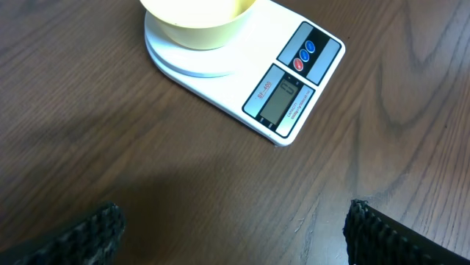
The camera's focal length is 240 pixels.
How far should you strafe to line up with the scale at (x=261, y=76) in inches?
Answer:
right: 1.1
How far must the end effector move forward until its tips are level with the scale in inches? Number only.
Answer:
7.3
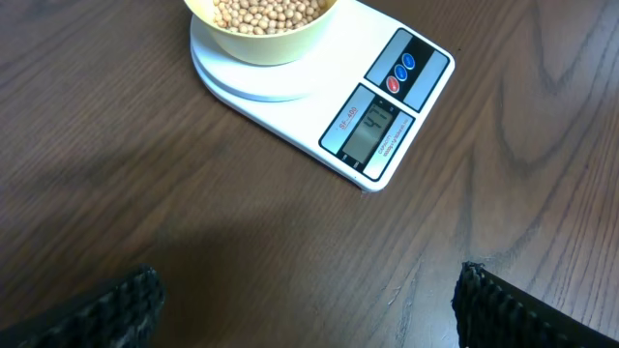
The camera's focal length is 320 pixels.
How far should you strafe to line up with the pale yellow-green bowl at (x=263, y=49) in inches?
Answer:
left: 1.3
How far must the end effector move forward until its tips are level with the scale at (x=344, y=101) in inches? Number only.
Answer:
7.2
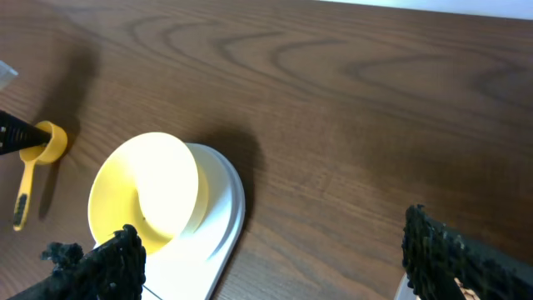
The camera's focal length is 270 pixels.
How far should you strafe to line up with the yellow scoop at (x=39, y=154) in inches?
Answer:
left: 13.2
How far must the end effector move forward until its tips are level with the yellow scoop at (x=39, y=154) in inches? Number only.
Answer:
11.1
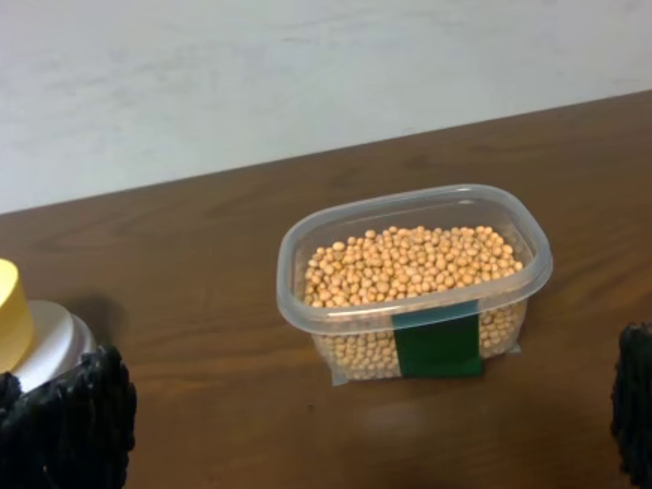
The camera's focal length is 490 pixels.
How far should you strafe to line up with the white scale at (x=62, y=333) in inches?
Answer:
left: 8.2
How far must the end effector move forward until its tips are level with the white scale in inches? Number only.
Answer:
7.8
